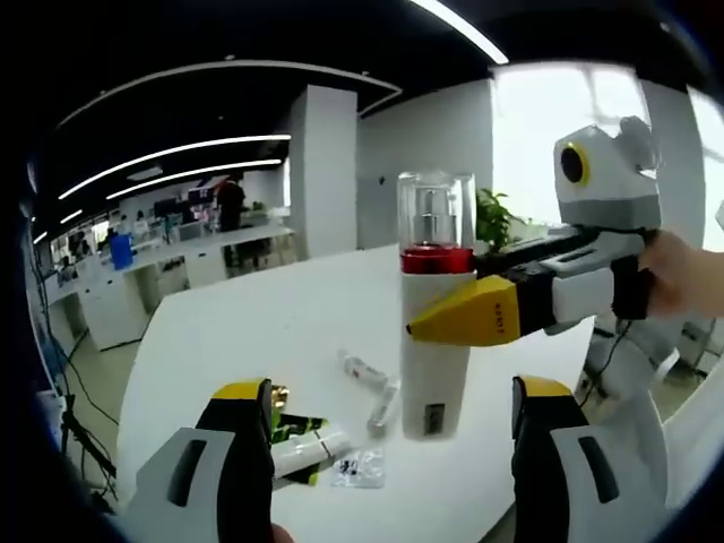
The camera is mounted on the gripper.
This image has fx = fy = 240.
The estimated depth of the spot at 256,244 from the camera is 283.6 cm.
Looking through the camera, the spot at 242,393 is about 8.0 cm away.
The spot at 279,472 has a depth from the camera of 20.2 cm.
Subtracting the depth of the spot at 513,178 from that of the spot at 267,158 gives 273.8 cm.
The camera sees the spot at 448,477 at a depth of 21.7 cm.
Seen from the camera, the spot at 473,307 lies at a depth of 9.2 cm.
The direct distance between the spot at 473,307 and the spot at 279,472 works out to 30.4 cm.
